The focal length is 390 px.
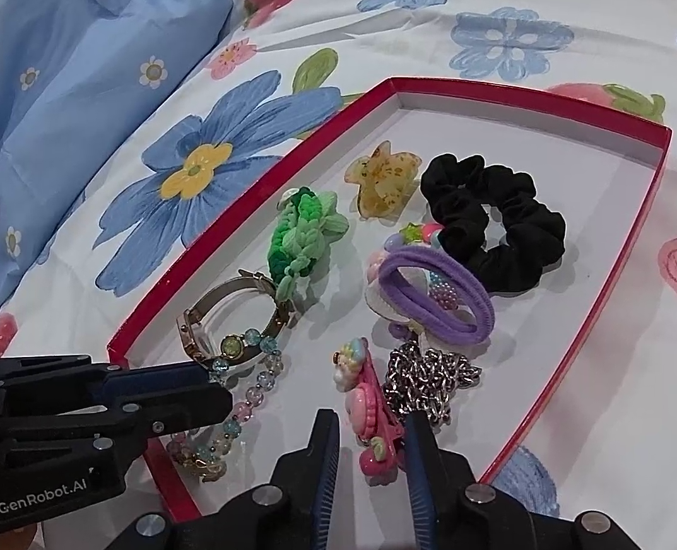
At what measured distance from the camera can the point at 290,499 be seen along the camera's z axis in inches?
2.95

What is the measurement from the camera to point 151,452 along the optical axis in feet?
0.510

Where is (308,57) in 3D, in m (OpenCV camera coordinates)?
(-0.037, -0.244, 0.385)

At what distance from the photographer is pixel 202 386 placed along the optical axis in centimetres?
15.5

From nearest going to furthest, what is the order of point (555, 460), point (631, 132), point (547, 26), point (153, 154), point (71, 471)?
point (71, 471)
point (555, 460)
point (631, 132)
point (547, 26)
point (153, 154)

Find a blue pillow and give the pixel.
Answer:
(43, 65)

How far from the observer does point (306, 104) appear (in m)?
0.336

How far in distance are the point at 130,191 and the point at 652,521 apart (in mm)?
500

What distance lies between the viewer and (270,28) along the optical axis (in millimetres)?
455

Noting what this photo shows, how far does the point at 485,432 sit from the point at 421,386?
0.096 feet

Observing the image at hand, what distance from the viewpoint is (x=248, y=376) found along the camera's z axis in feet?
0.607

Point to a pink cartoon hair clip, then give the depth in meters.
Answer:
[364, 400], 0.133 meters

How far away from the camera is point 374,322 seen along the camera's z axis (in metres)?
0.176

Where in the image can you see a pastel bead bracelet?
(245, 411)

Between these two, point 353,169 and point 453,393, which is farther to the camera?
point 353,169

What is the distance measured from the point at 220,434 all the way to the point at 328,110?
26.6cm

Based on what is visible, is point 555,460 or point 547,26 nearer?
point 555,460

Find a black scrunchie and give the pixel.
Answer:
(491, 229)

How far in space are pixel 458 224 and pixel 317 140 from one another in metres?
0.146

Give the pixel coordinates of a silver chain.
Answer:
(431, 381)

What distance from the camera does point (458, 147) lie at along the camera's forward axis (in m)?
0.230

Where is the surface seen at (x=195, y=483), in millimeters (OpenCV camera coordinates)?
(-70, 96, 156)

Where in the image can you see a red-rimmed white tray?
(598, 292)
